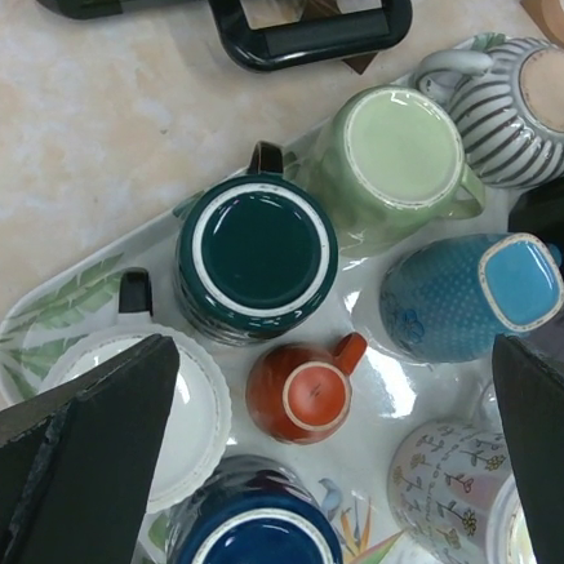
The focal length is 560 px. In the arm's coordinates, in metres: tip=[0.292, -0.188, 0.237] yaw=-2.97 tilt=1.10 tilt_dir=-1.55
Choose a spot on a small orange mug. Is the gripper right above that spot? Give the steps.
Small orange mug: at (297, 383)
Where the gripper would land: (235, 378)
Offset right in the image ≈ 0.028 m
Offset up in the image ≈ -0.005 m
Image right, in the arm's axes = (cos(yaw), sin(yaw)) = (cos(-2.97), sin(-2.97)) = (-0.985, -0.171)
Image up, in the arm's axes = (-sin(yaw), cos(yaw)) = (0.171, -0.985)
Move = offset right × image right + offset up × image up = 0.028 × (-0.985, -0.171) + (-0.005) × (0.171, -0.985) = (-0.028, 0.000) m
Goal = tip + move = (0.292, -0.188) + (-0.028, 0.000) = (0.264, -0.188) m
Length of the move = √((-0.028)² + 0.000²) = 0.028 m
Lined up (within 0.02 m)? 0.028 ≥ 0.02, so no
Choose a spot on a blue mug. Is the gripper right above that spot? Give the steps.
Blue mug: at (473, 289)
Where the gripper would land: (235, 378)
Offset right in the image ≈ 0.110 m
Offset up in the image ≈ 0.044 m
Image right, in the arm's axes = (cos(yaw), sin(yaw)) = (cos(-2.97), sin(-2.97)) = (-0.985, -0.171)
Image up, in the arm's axes = (-sin(yaw), cos(yaw)) = (0.171, -0.985)
Move = offset right × image right + offset up × image up = 0.110 × (-0.985, -0.171) + 0.044 × (0.171, -0.985) = (-0.101, -0.062) m
Goal = tip + move = (0.292, -0.188) + (-0.101, -0.062) = (0.191, -0.250) m
Length of the move = √((-0.101)² + (-0.062)²) = 0.119 m
Lined up (within 0.02 m)? 0.119 ≥ 0.02, so no
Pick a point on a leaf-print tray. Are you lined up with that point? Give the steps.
Leaf-print tray: at (408, 392)
Where the gripper would land: (235, 378)
Offset right in the image ≈ 0.118 m
Offset up in the image ≈ -0.008 m
Image right, in the arm's axes = (cos(yaw), sin(yaw)) = (cos(-2.97), sin(-2.97)) = (-0.985, -0.171)
Image up, in the arm's axes = (-sin(yaw), cos(yaw)) = (0.171, -0.985)
Move = offset right × image right + offset up × image up = 0.118 × (-0.985, -0.171) + (-0.008) × (0.171, -0.985) = (-0.118, -0.012) m
Goal = tip + move = (0.292, -0.188) + (-0.118, -0.012) = (0.174, -0.200) m
Length of the move = √((-0.118)² + (-0.012)²) = 0.119 m
Lined up (within 0.02 m)? 0.119 ≥ 0.02, so no
